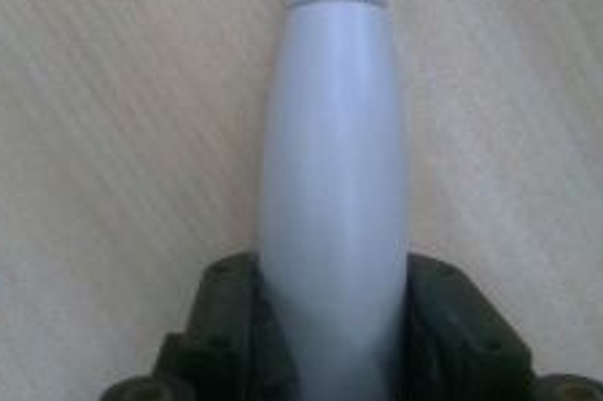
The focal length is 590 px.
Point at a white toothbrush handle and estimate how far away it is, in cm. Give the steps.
Pixel: (337, 238)
Edge pixels: (259, 261), (405, 261)
Size in the image = 405 − 259 = 146 px
Physical size ≈ 2.1 cm
Distance = focal length × physical size / size in the image = 590 × 2.1 / 146 = 8.5 cm
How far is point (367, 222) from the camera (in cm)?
8.2
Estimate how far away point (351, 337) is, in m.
0.084
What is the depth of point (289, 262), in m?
0.085
